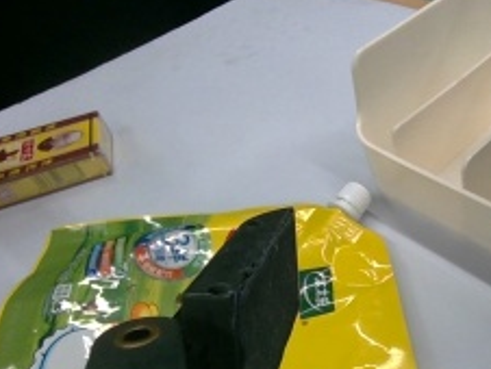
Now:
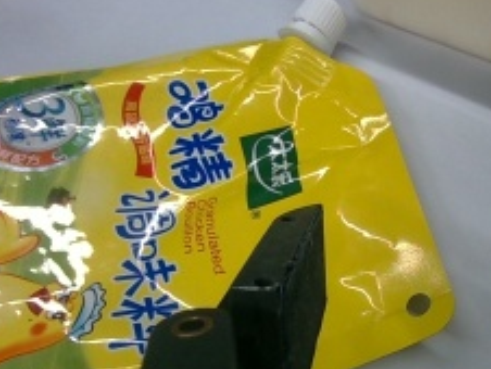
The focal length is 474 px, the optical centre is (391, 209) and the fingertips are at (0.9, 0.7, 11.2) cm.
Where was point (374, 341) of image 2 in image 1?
out of view
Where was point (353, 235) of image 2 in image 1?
[363, 341]
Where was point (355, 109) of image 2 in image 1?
[371, 259]
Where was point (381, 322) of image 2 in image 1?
out of view
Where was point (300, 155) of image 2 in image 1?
[335, 286]
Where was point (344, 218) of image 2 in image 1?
[359, 330]
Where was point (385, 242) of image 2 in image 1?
[383, 347]
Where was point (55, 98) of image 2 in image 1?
[184, 235]
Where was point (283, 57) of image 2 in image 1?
[330, 222]
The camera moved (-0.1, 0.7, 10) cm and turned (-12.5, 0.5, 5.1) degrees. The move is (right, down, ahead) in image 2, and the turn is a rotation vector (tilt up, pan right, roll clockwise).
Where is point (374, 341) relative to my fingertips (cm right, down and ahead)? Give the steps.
Same point in image 1: out of view, so can't triangulate
Depth ~ 12.6 cm
Right of the camera = (x - centre x) * depth / focal length = (374 - 391) * 12.6 / 474 = -0.5 cm
Down from the camera = (y - centre y) * depth / focal length = (341 - 209) * 12.6 / 474 = 3.5 cm
From the fingertips = (right, down, depth) - fingertips = (-0.5, 3.5, 12.6) - (0.9, 0.7, 11.2) = (-1.4, 2.8, 1.4) cm
Between the fingers? no
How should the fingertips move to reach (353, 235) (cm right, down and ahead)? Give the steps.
Same point in image 1: (363, 341)
Lens distortion: small, but the point shifts too little to triangulate reliably
Depth ~ 14.2 cm
Right of the camera = (x - centre x) * depth / focal length = (353 - 391) * 14.2 / 474 = -1.1 cm
Down from the camera = (y - centre y) * depth / focal length = (235 - 209) * 14.2 / 474 = 0.8 cm
From the fingertips = (right, down, depth) - fingertips = (-1.1, 0.8, 14.2) - (0.9, 0.7, 11.2) = (-2.0, 0.1, 3.0) cm
Between the fingers? no
